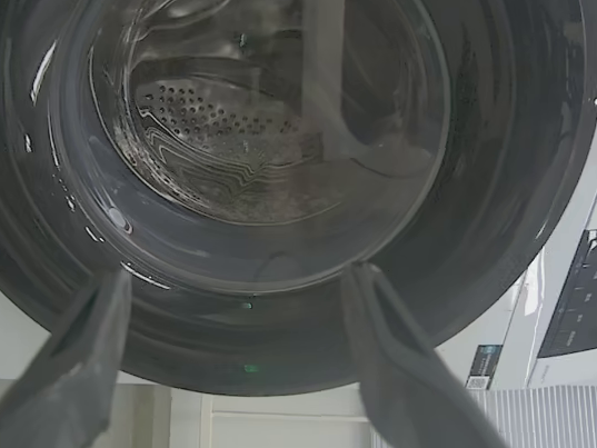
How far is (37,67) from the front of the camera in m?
0.40

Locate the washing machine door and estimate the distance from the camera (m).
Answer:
[250,102], 0.476 m

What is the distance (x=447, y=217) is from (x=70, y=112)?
12.58 inches

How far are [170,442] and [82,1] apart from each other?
75.67 inches

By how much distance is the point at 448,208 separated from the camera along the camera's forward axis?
44.7 cm

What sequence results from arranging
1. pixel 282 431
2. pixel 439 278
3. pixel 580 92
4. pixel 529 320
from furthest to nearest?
pixel 282 431, pixel 529 320, pixel 439 278, pixel 580 92

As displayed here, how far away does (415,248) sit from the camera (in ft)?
1.53

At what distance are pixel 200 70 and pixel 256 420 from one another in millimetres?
1802

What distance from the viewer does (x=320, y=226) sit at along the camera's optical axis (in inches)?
20.12

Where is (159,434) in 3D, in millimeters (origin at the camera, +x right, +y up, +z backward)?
(-505, -763, -1910)

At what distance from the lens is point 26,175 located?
0.42m

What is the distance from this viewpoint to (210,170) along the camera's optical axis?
51.1cm

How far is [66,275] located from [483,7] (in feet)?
1.23

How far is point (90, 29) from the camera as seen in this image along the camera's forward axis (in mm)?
416

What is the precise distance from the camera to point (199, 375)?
0.50m

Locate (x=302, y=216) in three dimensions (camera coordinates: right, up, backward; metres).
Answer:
(0.003, 0.007, -0.517)

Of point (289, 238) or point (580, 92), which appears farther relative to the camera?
point (289, 238)

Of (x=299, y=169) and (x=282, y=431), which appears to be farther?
(x=282, y=431)
